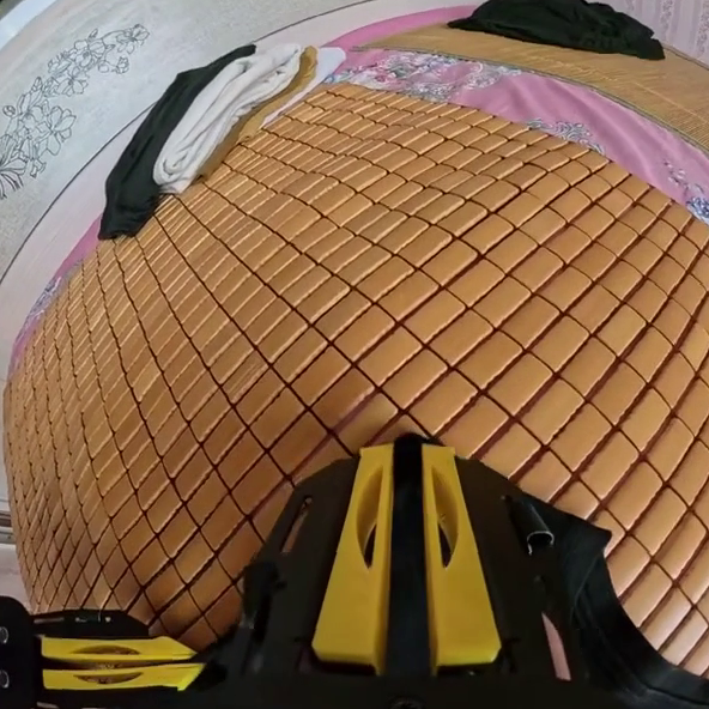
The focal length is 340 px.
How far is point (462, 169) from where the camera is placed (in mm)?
310

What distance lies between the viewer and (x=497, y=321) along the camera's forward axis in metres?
0.221

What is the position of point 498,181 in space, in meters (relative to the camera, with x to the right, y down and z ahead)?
(0.126, -0.172, 0.289)

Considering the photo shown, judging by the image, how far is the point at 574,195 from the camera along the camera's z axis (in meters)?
0.261

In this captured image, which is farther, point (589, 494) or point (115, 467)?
point (115, 467)

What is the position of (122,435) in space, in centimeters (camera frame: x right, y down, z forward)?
(-23.5, 6.4, 29.4)

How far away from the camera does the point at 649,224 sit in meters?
0.229

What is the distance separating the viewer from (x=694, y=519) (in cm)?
12.1

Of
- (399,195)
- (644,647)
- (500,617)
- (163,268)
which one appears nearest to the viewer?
(500,617)

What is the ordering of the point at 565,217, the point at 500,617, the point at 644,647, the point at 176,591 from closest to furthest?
the point at 500,617
the point at 644,647
the point at 176,591
the point at 565,217

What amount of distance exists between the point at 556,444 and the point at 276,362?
207mm

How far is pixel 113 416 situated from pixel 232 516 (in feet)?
0.666

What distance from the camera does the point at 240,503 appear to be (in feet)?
0.718

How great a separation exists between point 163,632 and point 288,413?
212 mm

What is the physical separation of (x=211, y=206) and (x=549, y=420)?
0.456 meters

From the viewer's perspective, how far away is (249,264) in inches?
12.96

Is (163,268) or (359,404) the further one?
(163,268)

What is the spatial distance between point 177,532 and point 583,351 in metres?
0.331

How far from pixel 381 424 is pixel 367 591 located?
0.506 feet

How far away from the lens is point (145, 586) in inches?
8.42

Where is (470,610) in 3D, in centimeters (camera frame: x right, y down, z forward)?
(2.2, 4.9, 5.0)

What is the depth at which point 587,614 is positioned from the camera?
113 mm

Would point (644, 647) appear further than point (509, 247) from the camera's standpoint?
No
